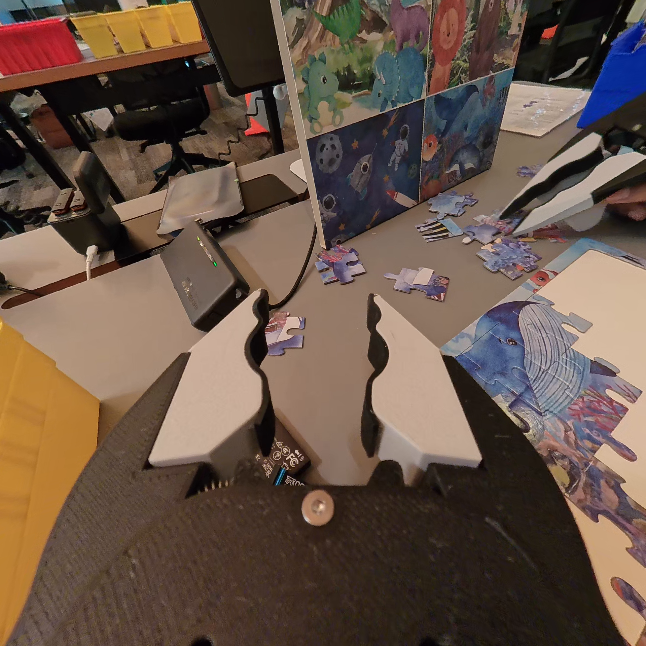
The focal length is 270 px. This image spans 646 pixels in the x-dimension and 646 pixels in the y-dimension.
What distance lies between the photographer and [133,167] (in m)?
2.359

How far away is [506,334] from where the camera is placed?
0.225 m

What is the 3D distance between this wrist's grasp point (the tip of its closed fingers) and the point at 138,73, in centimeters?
164.8

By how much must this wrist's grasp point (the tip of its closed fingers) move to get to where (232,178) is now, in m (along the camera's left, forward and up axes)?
(0.141, 0.270, 0.211)

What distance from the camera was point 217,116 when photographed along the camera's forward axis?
10.152ft

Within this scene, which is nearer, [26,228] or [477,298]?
[477,298]

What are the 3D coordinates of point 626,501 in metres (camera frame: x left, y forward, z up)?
(-0.171, 0.152, -0.100)

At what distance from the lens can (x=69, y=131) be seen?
1.268 m

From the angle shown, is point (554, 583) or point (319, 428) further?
point (319, 428)

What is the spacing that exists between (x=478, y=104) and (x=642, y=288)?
0.878 feet

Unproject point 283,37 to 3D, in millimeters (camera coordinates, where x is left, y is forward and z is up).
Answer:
(29, 198, 208)

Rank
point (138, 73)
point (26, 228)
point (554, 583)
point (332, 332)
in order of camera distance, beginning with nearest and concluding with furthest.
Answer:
1. point (554, 583)
2. point (332, 332)
3. point (138, 73)
4. point (26, 228)

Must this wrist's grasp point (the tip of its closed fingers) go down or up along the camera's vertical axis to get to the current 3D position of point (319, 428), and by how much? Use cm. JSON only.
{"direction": "down", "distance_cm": 8.9}

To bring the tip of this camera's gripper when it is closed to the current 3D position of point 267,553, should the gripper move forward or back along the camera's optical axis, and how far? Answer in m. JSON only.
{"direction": "back", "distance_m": 0.108}

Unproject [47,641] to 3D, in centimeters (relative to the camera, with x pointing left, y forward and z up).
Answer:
(3.8, 3.7, -4.4)

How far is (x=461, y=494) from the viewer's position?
0.056 m

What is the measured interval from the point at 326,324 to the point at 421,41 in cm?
27.7

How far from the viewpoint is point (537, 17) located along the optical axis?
5.810 feet

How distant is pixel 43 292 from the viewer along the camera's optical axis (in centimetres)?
31.2

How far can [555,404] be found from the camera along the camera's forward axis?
18.7cm

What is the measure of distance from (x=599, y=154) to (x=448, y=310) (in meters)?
0.219

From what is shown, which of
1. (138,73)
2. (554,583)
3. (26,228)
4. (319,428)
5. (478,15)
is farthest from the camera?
(26,228)

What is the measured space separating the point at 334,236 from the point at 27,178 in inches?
140.97

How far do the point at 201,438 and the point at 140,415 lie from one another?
0.020 m

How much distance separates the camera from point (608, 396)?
188mm

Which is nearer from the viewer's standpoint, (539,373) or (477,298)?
(539,373)

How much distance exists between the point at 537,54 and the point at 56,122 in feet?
13.513
